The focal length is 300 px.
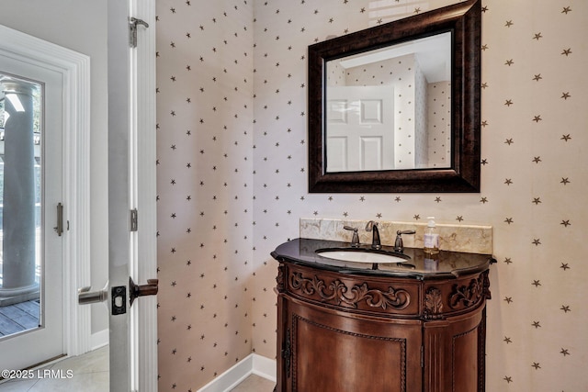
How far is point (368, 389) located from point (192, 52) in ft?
5.80

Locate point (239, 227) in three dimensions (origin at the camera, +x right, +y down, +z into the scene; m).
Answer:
(-0.36, 0.20, 1.93)

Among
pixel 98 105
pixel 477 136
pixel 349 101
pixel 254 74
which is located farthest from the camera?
pixel 254 74

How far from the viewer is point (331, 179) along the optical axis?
5.65ft

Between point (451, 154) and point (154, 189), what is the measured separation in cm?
141

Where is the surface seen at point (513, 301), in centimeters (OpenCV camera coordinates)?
(96, 46, 130)

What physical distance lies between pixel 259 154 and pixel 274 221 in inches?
18.2

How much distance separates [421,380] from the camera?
3.34 ft

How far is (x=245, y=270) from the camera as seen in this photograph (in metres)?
1.98

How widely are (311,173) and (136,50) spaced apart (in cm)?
106

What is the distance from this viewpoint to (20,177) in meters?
1.19

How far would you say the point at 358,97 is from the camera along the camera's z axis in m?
1.67

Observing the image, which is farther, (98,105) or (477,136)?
(477,136)

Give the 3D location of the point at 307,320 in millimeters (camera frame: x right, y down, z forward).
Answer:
(56, 522, 1240)

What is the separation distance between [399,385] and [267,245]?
1134 millimetres

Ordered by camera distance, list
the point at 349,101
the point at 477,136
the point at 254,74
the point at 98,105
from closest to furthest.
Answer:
1. the point at 98,105
2. the point at 477,136
3. the point at 349,101
4. the point at 254,74

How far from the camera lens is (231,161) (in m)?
1.85

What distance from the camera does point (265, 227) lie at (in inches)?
78.4

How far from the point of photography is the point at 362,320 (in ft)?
3.58

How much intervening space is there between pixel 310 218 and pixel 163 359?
1050 mm

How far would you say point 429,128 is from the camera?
4.80 feet

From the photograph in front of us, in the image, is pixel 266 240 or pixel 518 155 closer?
pixel 518 155
